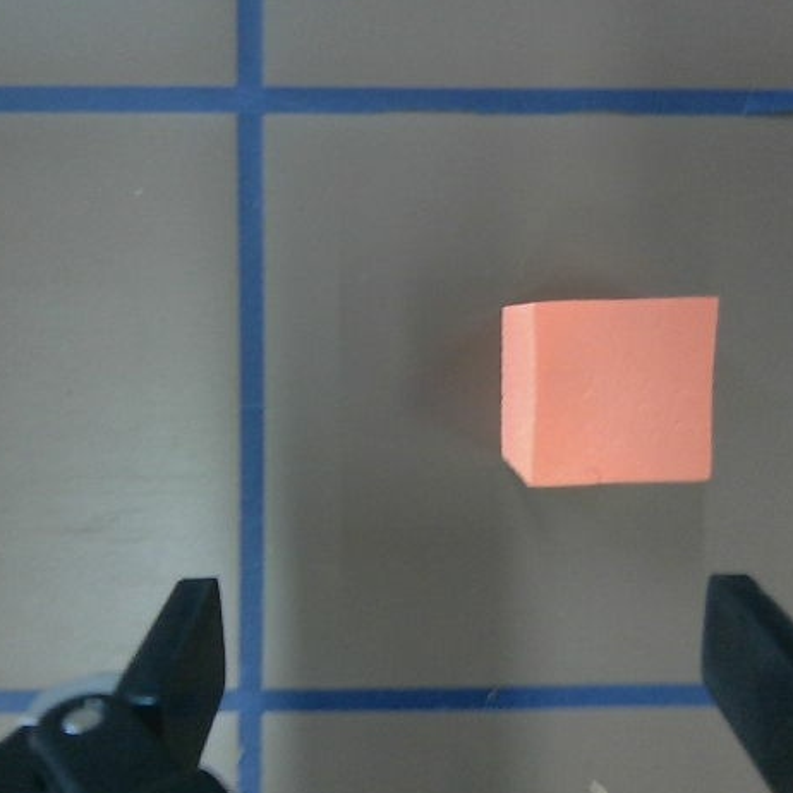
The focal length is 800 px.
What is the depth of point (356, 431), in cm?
32.2
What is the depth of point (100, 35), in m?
0.304
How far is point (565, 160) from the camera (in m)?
0.311
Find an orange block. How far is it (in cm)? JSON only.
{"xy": [605, 380], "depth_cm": 26.2}
